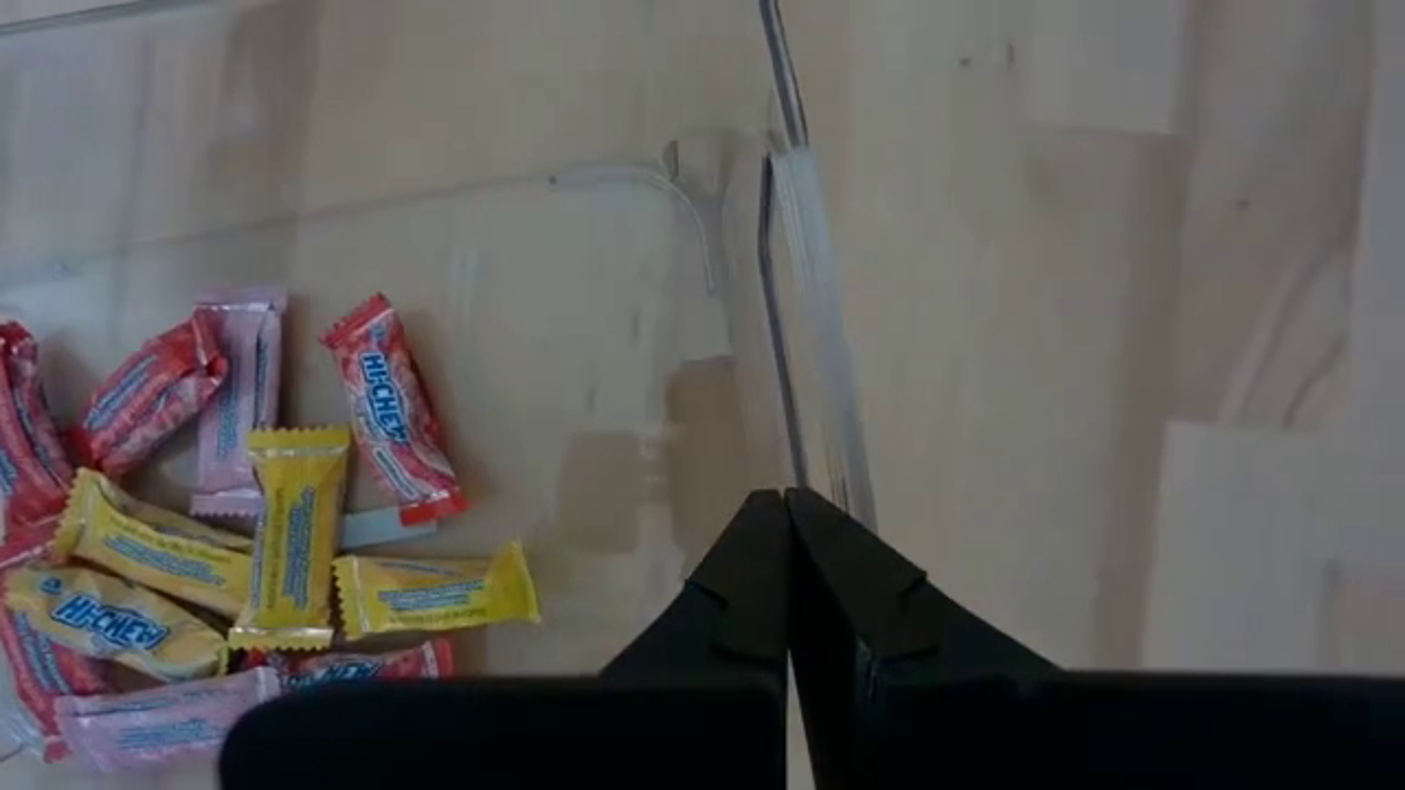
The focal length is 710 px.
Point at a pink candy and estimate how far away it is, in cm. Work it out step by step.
Location: (242, 310)
Opposite edges: (236, 514), (241, 290)
Size in pixels = √((241 - 236)² + (514 - 290)²) = 224 px
Physical size ≈ 6.4 cm
Depth = focal length × physical size / size in pixels = 710 × 6.4 / 224 = 20.3 cm
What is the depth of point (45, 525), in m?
0.194
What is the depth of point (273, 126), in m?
0.205
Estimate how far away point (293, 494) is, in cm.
19.0
